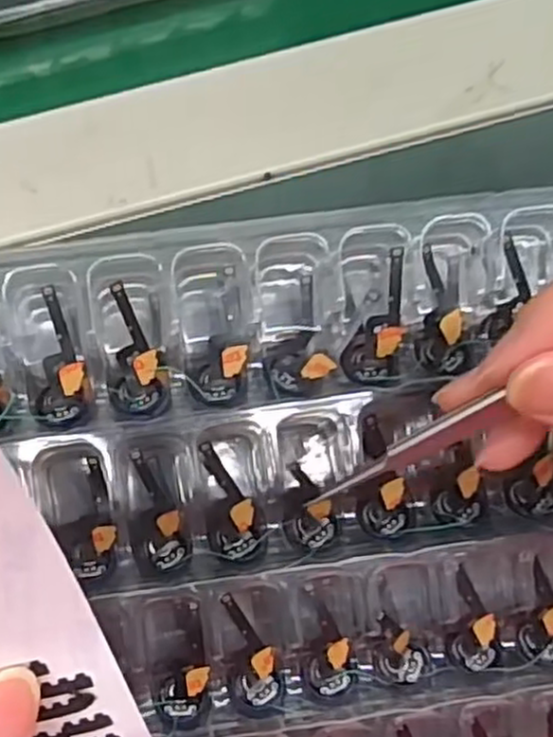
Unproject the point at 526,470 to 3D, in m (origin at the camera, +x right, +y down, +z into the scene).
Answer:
(0.080, 0.036, 0.254)

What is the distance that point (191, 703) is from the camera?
0.219 meters

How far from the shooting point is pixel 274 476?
23.1 centimetres

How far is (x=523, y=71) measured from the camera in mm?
316

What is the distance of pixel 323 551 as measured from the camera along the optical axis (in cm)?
23.0

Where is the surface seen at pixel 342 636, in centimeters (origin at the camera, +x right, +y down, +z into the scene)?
(2.1, 8.6, 22.9)

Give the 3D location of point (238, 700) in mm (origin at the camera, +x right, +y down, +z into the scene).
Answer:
(-12, 106, 221)

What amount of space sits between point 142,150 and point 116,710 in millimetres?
197

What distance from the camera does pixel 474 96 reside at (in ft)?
1.004

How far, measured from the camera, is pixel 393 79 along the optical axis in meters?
0.306

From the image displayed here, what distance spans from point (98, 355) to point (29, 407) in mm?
27

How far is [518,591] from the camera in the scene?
0.243 m

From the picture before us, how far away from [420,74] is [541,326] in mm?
150

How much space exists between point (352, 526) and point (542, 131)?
0.161 meters

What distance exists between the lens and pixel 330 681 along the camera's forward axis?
0.751 ft

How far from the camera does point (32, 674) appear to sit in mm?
141
